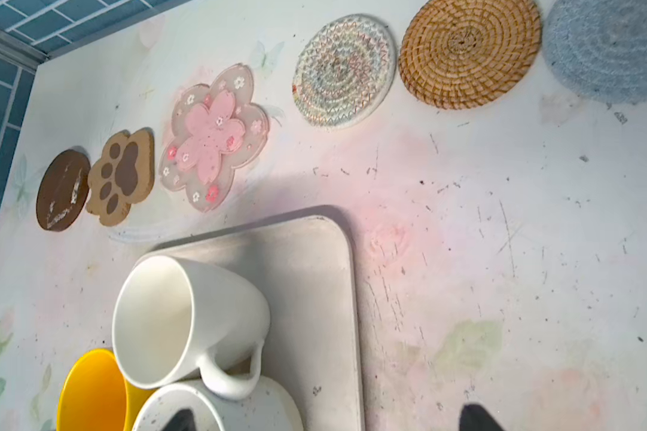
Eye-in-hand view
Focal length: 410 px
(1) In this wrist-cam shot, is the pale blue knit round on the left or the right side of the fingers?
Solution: right
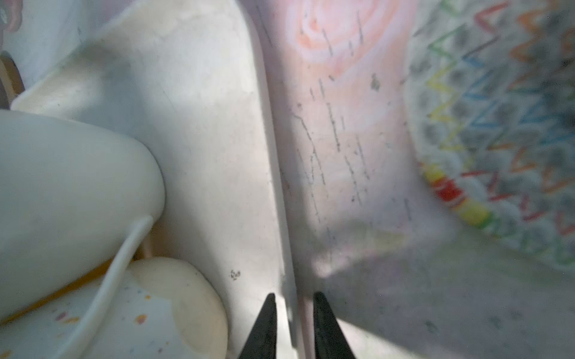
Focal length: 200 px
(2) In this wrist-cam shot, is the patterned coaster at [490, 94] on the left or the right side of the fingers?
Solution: right
